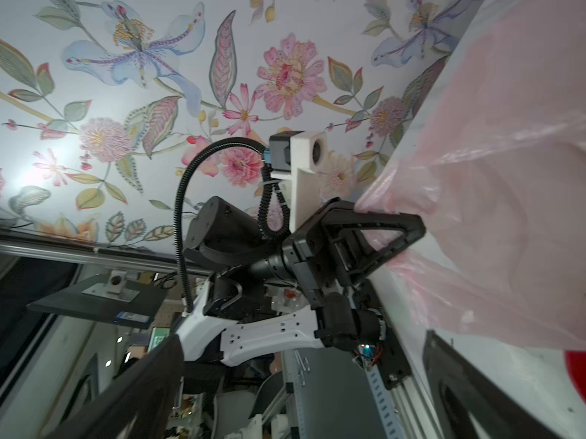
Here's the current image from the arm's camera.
depth of the surface at (338, 241): 20.9 cm
the surface at (306, 227) distance from viewpoint: 20.3 cm
the surface at (69, 198) range from camera: 60.2 cm
how much farther the surface at (90, 139) is than the surface at (19, 53): 10.3 cm
